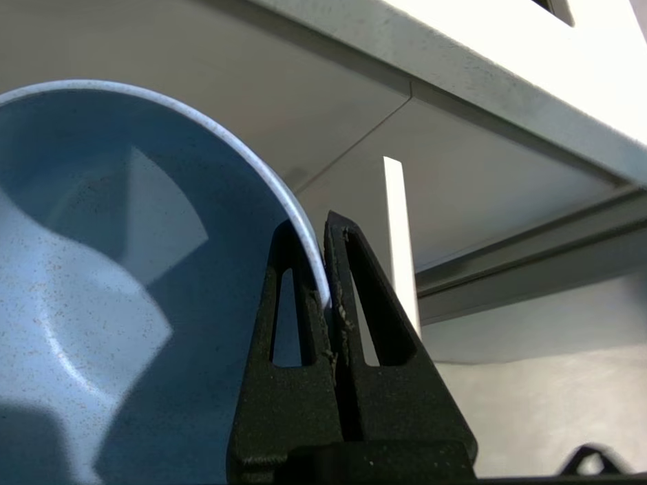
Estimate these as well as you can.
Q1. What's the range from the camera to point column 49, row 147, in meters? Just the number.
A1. 0.15

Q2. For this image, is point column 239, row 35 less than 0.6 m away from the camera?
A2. Yes

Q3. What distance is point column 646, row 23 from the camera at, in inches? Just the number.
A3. 20

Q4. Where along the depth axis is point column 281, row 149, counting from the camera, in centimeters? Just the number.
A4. 44

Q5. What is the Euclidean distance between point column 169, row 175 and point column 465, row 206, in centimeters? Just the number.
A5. 48

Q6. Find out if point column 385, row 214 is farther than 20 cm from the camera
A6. Yes

